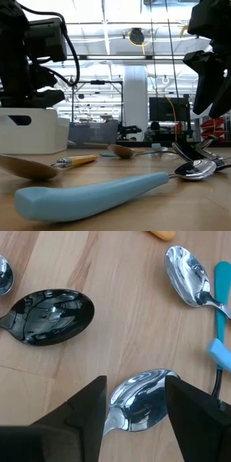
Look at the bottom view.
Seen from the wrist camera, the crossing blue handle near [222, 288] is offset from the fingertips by 9 cm to the right.
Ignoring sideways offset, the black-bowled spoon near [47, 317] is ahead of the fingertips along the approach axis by 5 cm.
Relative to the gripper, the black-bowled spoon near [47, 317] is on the left.
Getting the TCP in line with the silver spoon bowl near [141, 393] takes 1 cm to the right and 3 cm down.
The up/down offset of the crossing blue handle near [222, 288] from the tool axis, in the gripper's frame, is 4 cm up.
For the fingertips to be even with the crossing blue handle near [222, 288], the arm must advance 12 cm.
